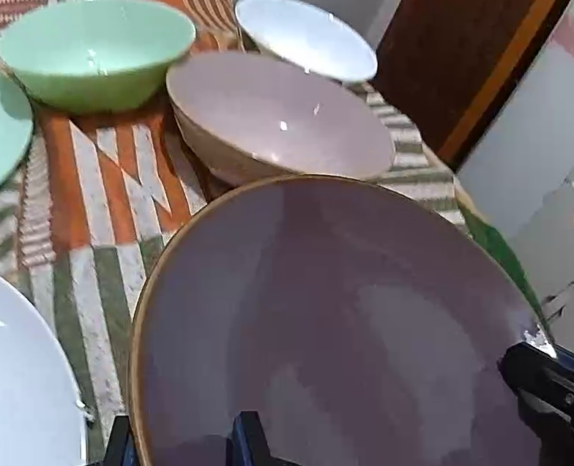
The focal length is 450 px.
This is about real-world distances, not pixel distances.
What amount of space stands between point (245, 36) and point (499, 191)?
3.854 feet

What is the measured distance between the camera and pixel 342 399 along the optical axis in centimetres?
14.9

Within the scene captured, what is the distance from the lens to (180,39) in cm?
30.9

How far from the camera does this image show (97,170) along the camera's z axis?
23.2cm

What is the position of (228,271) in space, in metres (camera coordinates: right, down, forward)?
(-0.019, 0.012, 0.142)

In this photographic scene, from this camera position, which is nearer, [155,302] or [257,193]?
[155,302]

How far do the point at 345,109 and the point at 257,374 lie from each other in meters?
0.251

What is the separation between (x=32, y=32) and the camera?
0.285 meters

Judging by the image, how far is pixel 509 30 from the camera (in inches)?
65.20

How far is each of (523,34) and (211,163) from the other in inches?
49.28

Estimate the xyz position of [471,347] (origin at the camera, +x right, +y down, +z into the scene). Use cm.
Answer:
(8.7, 4.8, 19.3)

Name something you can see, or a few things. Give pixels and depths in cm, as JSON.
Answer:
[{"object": "striped patchwork cloth", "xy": [88, 191], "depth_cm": 22.2}, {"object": "large purple plate", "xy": [337, 366], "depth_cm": 15.6}]

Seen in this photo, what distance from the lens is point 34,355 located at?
0.166 m

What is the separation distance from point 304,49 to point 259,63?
144 mm

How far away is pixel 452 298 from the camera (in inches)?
7.91

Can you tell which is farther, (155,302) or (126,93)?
(126,93)

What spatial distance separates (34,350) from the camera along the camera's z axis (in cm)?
16.7

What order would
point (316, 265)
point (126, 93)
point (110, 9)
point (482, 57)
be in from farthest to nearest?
point (482, 57)
point (110, 9)
point (126, 93)
point (316, 265)
